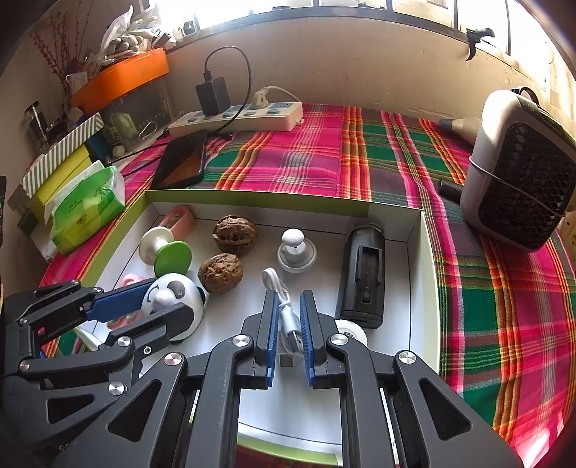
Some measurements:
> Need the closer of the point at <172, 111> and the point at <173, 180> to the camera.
point at <173, 180>
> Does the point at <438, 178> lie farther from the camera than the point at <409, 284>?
Yes.
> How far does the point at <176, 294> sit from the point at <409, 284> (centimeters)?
15.4
